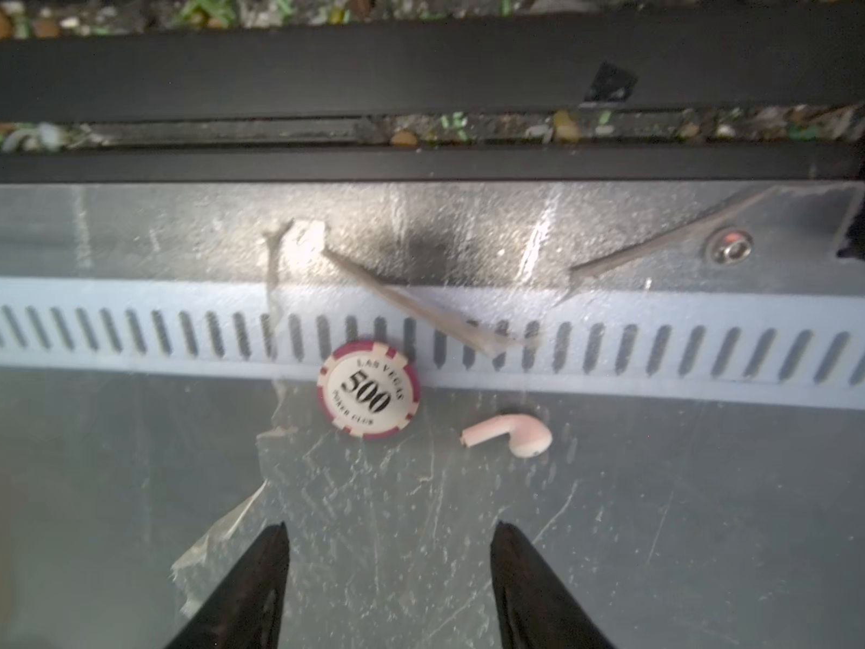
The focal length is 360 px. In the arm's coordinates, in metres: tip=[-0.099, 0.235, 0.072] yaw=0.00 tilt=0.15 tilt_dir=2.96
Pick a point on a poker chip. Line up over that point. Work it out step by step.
Poker chip: pixel (367, 390)
Where the gripper would land: (404, 410)
Offset right in the picture ≈ -0.015 m
Offset up in the picture ≈ 0.008 m
Picture right, in the arm's axes = (cos(yaw), sin(yaw)) = (cos(0.00), sin(0.00)) = (1.000, 0.000)
Picture up, in the arm's axes = (-sin(yaw), cos(yaw)) = (0.000, 1.000)
Move = offset right × picture right + offset up × picture up = -0.015 × (1.000, 0.000) + 0.008 × (0.000, 1.000) = (-0.015, 0.008) m
Target = tip + move = (-0.099, 0.235) + (-0.015, 0.008) = (-0.114, 0.243) m
Length of the move = √((-0.015)² + 0.008²) = 0.017 m
Already lined up (within 0.02 m)? 0.017 < 0.02, so yes
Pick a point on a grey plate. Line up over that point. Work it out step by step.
Grey plate: pixel (40, 477)
Where the gripper would land: (404, 410)
Offset right in the picture ≈ -0.188 m
Offset up in the picture ≈ -0.056 m
Picture right, in the arm's axes = (cos(yaw), sin(yaw)) = (cos(0.00), sin(0.00)) = (1.000, 0.000)
Picture up, in the arm's axes = (-sin(yaw), cos(yaw)) = (0.000, 1.000)
Move = offset right × picture right + offset up × picture up = -0.188 × (1.000, 0.000) + (-0.056) × (0.000, 1.000) = (-0.188, -0.056) m
Target = tip + move = (-0.099, 0.235) + (-0.188, -0.056) = (-0.287, 0.179) m
Length of the move = √((-0.188)² + (-0.056)²) = 0.196 m
Already lined up (within 0.02 m)? 0.196 ≥ 0.02, so no
